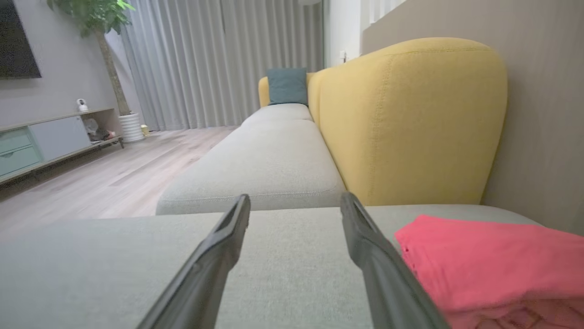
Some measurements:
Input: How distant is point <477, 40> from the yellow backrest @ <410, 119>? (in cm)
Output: 33 centimetres
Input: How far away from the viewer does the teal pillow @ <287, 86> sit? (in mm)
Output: 2599 millimetres
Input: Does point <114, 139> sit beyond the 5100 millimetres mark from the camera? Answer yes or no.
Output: no
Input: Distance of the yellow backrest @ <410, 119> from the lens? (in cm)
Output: 46 centimetres
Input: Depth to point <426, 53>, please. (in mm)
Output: 435 millimetres
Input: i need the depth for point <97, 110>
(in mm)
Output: 2441 millimetres
